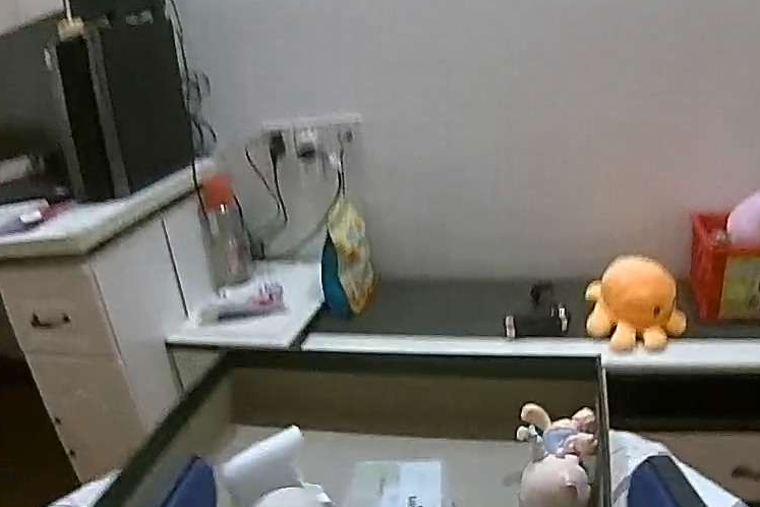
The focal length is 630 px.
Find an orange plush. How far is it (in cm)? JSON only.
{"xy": [636, 293], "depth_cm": 106.4}
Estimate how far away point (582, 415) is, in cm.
35.8
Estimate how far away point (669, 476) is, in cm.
10.5
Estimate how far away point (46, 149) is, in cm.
135.5
